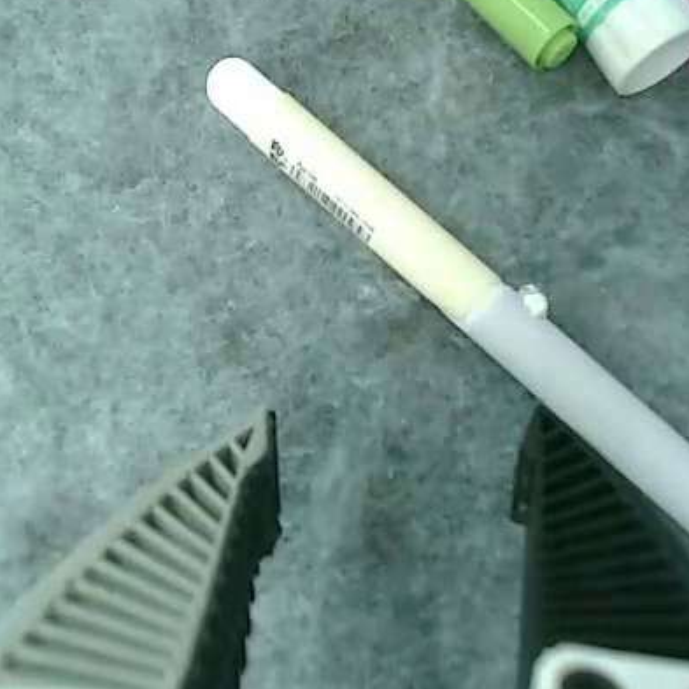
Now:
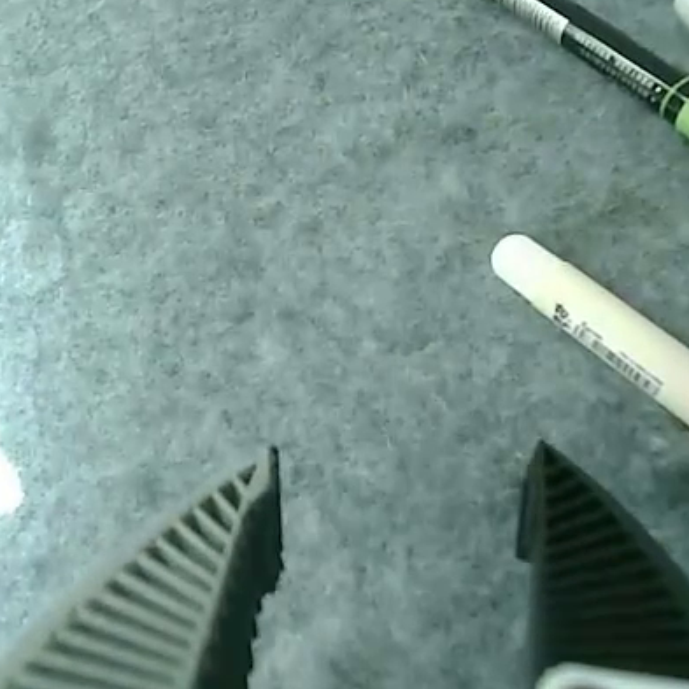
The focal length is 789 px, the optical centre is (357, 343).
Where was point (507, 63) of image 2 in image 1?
out of view
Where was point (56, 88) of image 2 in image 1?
out of view
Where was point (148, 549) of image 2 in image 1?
on the gripper
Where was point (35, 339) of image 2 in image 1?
out of view
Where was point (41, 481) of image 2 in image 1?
out of view
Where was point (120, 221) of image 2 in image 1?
out of view
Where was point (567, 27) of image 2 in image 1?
out of view
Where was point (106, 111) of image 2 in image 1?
out of view
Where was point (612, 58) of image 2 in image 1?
out of view
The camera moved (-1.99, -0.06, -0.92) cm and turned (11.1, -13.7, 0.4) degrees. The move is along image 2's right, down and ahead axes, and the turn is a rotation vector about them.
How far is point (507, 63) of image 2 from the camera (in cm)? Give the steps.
Same point in image 1: out of view, so can't triangulate
Depth: about 19.2 cm
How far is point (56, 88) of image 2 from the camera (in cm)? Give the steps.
Same point in image 1: out of view, so can't triangulate
Depth: about 24.6 cm
